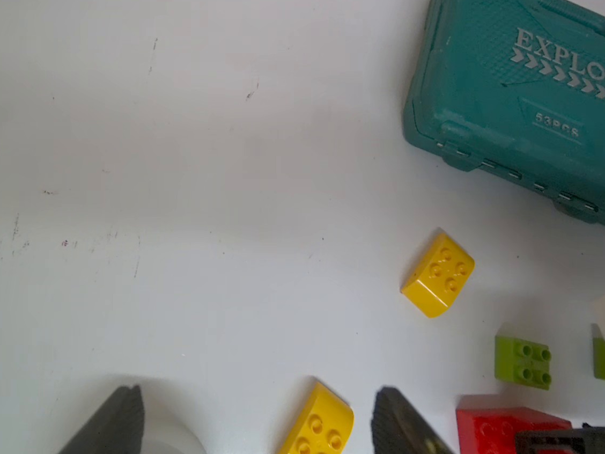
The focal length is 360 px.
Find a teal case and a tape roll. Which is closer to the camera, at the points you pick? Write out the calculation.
Teal case: at (551, 97), depth ≈ 30.4 cm
Tape roll: at (171, 446), depth ≈ 21.4 cm
Comparison: 21.4 < 30.4
Closer to the camera: tape roll
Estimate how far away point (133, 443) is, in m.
0.089
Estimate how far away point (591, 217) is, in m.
0.324
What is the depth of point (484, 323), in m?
0.302
